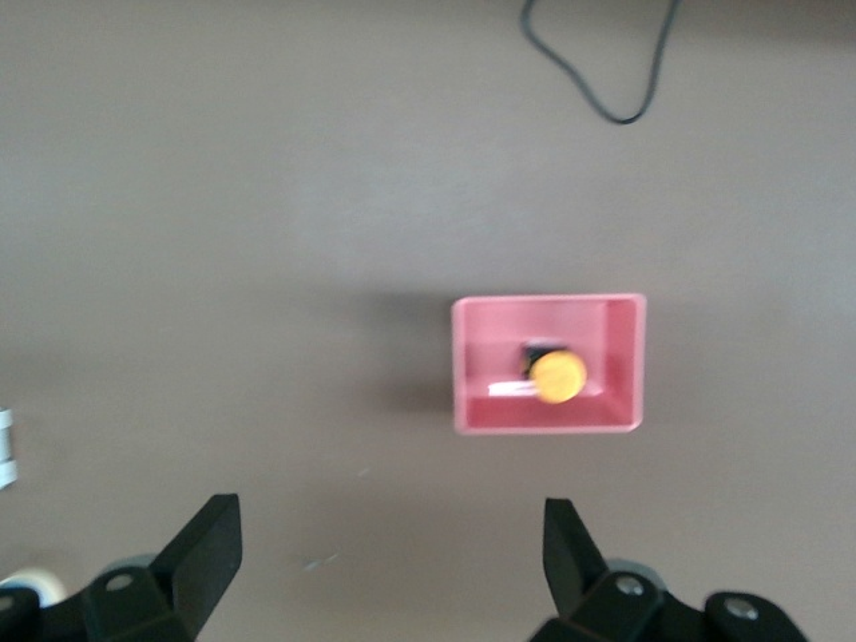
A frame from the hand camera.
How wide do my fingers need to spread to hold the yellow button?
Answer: 4.1 centimetres
